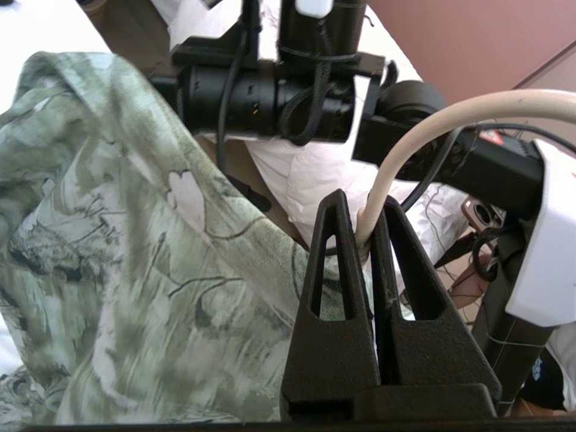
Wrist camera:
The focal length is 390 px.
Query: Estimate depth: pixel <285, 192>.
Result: 1.41 m
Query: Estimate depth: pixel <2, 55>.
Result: 0.87 m
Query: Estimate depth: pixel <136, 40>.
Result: 1.79 m
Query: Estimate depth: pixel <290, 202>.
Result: 1.39 m
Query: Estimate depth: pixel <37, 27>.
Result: 0.95 m
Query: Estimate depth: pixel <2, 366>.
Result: 0.59 m
